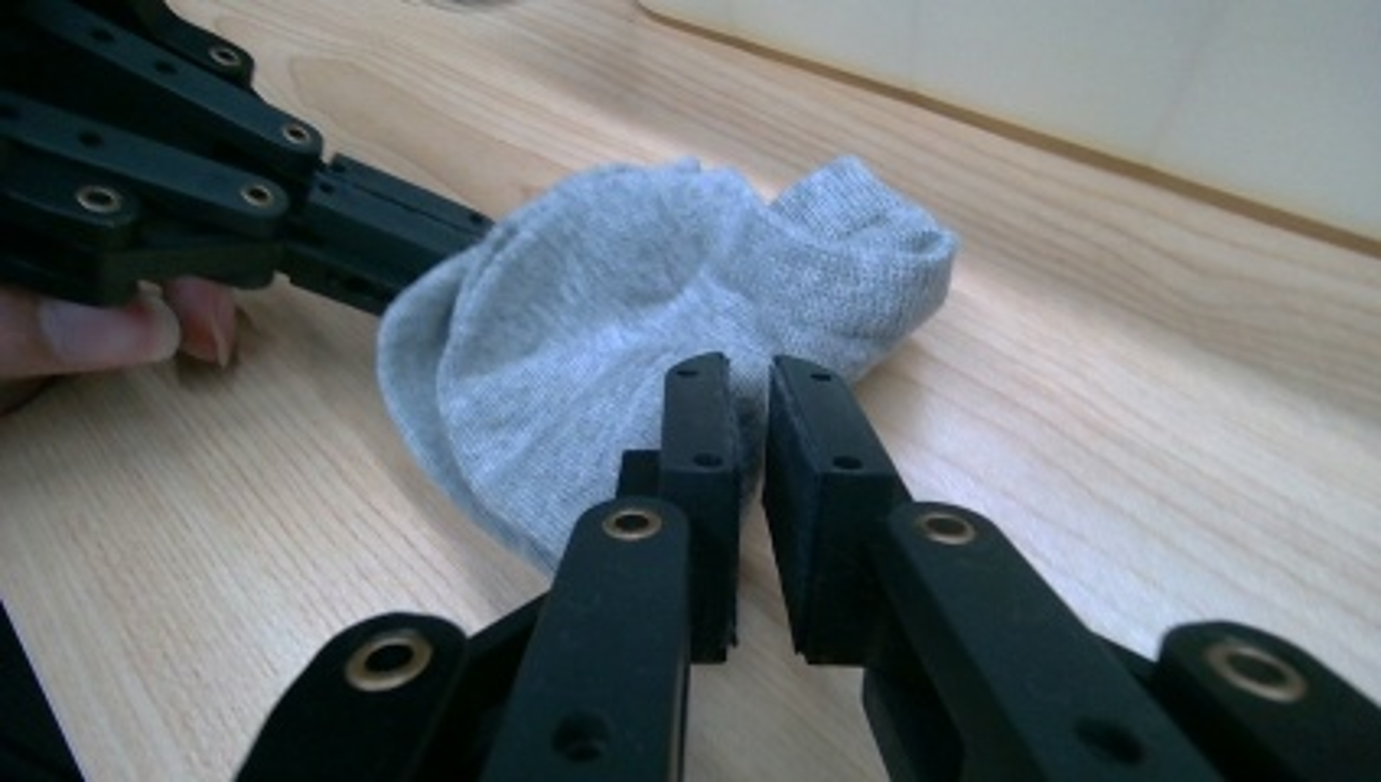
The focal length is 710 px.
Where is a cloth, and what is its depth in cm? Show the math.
Position in the image: (646, 268)
Opposite edges: (441, 480), (873, 178)
Apparent size = √((873 − 441)² + (480 − 178)²) = 527 px
Actual size ≈ 8.3 cm
Depth = focal length × actual size ÷ apparent size = 710 × 8.3 ÷ 527 = 11.2 cm
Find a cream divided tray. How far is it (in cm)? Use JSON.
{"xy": [1219, 89], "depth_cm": 13.1}
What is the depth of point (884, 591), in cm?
7.0
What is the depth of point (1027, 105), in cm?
16.0
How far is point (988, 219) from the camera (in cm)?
15.7
